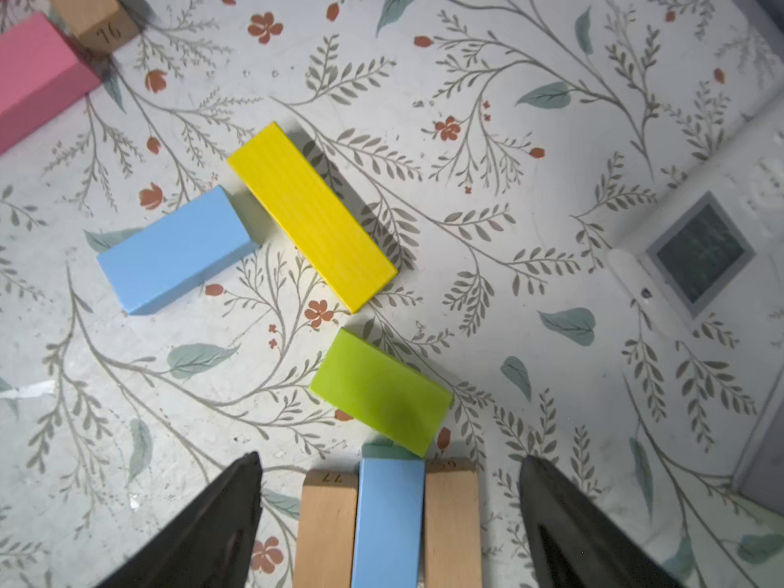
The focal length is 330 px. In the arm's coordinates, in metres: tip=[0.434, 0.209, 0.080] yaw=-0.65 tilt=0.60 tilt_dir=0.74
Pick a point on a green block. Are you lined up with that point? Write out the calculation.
Green block: at (362, 380)
Where the gripper would land if lowered straight down: (382, 423)
Offset right in the picture ≈ -0.010 m
Offset up in the picture ≈ 0.018 m
Picture right, in the arm's axes = (cos(yaw), sin(yaw)) = (cos(-0.65), sin(-0.65)) = (0.796, -0.605)
Picture up, in the arm's axes = (-sin(yaw), cos(yaw)) = (0.605, 0.796)
Move = offset right * picture right + offset up * picture up = -0.010 * (0.796, -0.605) + 0.018 * (0.605, 0.796) = (0.003, 0.020) m
New position = tip + move = (0.434, 0.209) + (0.003, 0.020) = (0.437, 0.229) m
Length of the move = sqrt(0.003^2 + 0.020^2) = 0.02022 m
Lined up (within 0.02 m)? 0.02022 >= 0.02, so no
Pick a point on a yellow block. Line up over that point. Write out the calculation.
Yellow block: at (270, 166)
Where the gripper would land if lowered straight down: (382, 423)
Offset right in the picture ≈ -0.054 m
Offset up in the picture ≈ 0.109 m
Picture right, in the arm's axes = (cos(yaw), sin(yaw)) = (cos(-0.65), sin(-0.65)) = (0.796, -0.605)
Picture up, in the arm's axes = (-sin(yaw), cos(yaw)) = (0.605, 0.796)
Move = offset right * picture right + offset up * picture up = -0.054 * (0.796, -0.605) + 0.109 * (0.605, 0.796) = (0.023, 0.119) m
New position = tip + move = (0.434, 0.209) + (0.023, 0.119) = (0.457, 0.328) m
Length of the move = sqrt(0.023^2 + 0.119^2) = 0.121 m
Lined up to begin with (within 0.02 m)? 0.121 >= 0.02, so no
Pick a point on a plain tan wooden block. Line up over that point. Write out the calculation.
Plain tan wooden block: at (329, 488)
Where the gripper would land if lowered straight down: (382, 423)
Offset right in the picture ≈ -0.023 m
Offset up in the picture ≈ -0.026 m
Picture right, in the arm's axes = (cos(yaw), sin(yaw)) = (cos(-0.65), sin(-0.65)) = (0.796, -0.605)
Picture up, in the arm's axes = (-sin(yaw), cos(yaw)) = (0.605, 0.796)
Move = offset right * picture right + offset up * picture up = -0.023 * (0.796, -0.605) + (-0.026) * (0.605, 0.796) = (-0.034, -0.007) m
New position = tip + move = (0.434, 0.209) + (-0.034, -0.007) = (0.400, 0.202) m
Length of the move = sqrt((-0.034)^2 + (-0.007)^2) = 0.035 m
Lined up to begin with (within 0.02 m)? 0.035 >= 0.02, so no
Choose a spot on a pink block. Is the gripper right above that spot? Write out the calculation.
Pink block: at (25, 76)
Where the gripper would land if lowered straight down: (382, 423)
Offset right in the picture ≈ -0.162 m
Offset up in the picture ≈ 0.142 m
Picture right, in the arm's axes = (cos(yaw), sin(yaw)) = (cos(-0.65), sin(-0.65)) = (0.796, -0.605)
Picture up, in the arm's axes = (-sin(yaw), cos(yaw)) = (0.605, 0.796)
Move = offset right * picture right + offset up * picture up = -0.162 * (0.796, -0.605) + 0.142 * (0.605, 0.796) = (-0.043, 0.211) m
New position = tip + move = (0.434, 0.209) + (-0.043, 0.211) = (0.391, 0.420) m
Length of the move = sqrt((-0.043)^2 + 0.211^2) = 0.215 m
Lined up (within 0.02 m)? 0.215 >= 0.02, so no
